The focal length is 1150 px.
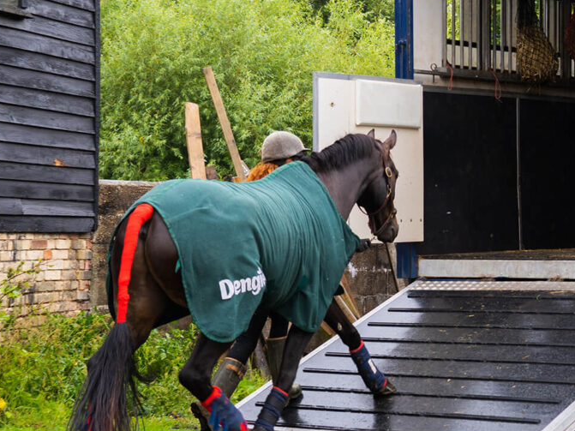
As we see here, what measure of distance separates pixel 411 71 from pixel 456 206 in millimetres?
1121

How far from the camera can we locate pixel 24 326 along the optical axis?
8846 mm

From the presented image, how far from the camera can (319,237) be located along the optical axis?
5898 mm

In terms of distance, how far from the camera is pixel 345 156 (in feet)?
21.3

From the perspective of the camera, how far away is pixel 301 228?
5795 millimetres

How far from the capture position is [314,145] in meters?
7.34

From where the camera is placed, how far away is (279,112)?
957 inches

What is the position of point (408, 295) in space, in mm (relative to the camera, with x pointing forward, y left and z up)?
(7895, -830, -548)

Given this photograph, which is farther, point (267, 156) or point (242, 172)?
point (242, 172)

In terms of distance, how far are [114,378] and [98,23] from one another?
5.48 metres

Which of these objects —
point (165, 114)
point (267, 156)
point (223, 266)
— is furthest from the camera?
point (165, 114)

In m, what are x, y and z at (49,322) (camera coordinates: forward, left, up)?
(8.90, 1.85, -0.83)

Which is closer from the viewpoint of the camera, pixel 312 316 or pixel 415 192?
pixel 312 316

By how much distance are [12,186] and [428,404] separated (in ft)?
14.1

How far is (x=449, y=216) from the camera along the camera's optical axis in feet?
28.2

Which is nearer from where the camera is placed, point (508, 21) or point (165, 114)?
point (508, 21)

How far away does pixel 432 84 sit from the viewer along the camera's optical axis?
848 centimetres

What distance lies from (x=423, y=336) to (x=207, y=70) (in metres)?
3.05

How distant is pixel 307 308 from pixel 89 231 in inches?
175

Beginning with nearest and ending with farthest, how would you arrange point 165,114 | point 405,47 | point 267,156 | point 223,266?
1. point 223,266
2. point 267,156
3. point 405,47
4. point 165,114

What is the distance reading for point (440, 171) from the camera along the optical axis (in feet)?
27.9

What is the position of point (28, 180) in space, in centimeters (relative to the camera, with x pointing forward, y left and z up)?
(928, 210, 29)

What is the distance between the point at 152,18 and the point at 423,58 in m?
18.1
